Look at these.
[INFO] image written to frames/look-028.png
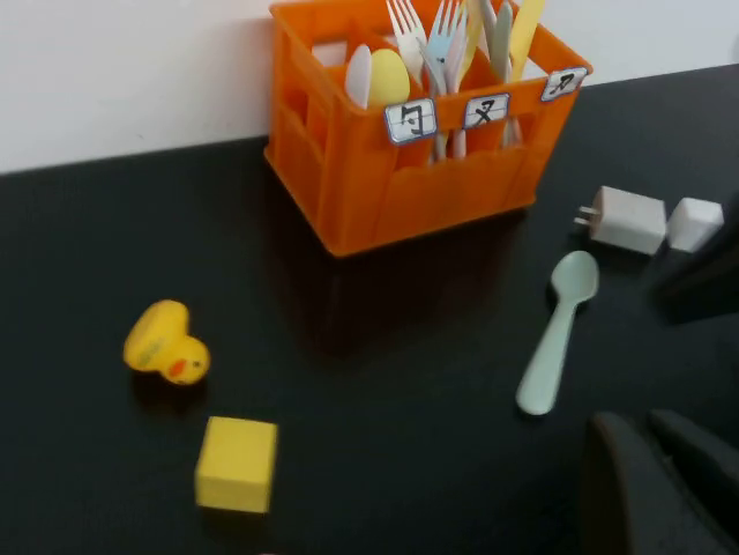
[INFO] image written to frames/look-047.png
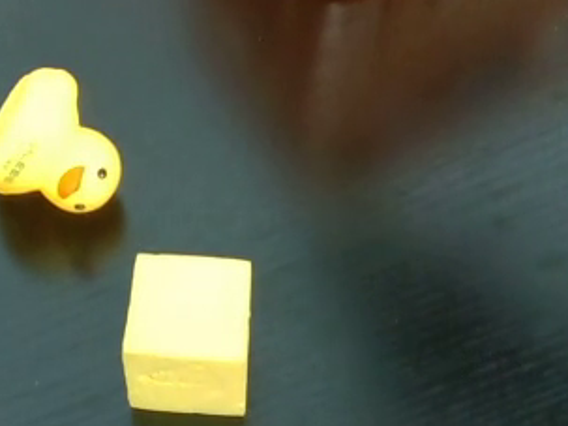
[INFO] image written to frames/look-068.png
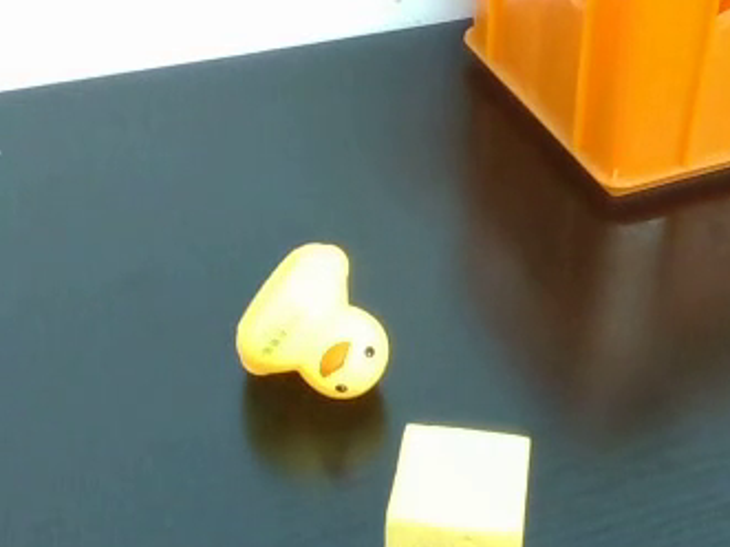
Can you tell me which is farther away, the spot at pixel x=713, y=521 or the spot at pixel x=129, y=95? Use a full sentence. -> Out of the spot at pixel x=713, y=521 and the spot at pixel x=129, y=95, the one further from the camera is the spot at pixel x=129, y=95.
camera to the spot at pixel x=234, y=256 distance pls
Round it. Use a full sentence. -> The distance from the camera to the spot at pixel x=234, y=256 is 52 cm.
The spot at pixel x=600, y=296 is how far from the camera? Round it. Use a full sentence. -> The camera sees the spot at pixel x=600, y=296 at a depth of 50 cm.
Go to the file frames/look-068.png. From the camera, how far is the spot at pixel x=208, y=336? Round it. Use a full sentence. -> The estimated depth of the spot at pixel x=208, y=336 from the camera is 48 cm.
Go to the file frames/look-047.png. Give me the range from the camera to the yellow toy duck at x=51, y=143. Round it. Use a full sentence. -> The yellow toy duck at x=51, y=143 sits 39 cm from the camera.
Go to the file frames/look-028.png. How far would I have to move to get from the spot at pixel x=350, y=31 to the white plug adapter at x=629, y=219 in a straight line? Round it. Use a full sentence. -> Taking depth into account, the spot at pixel x=350, y=31 and the white plug adapter at x=629, y=219 are 29 cm apart.
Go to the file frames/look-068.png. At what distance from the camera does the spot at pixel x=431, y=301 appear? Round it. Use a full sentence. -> The spot at pixel x=431, y=301 sits 50 cm from the camera.
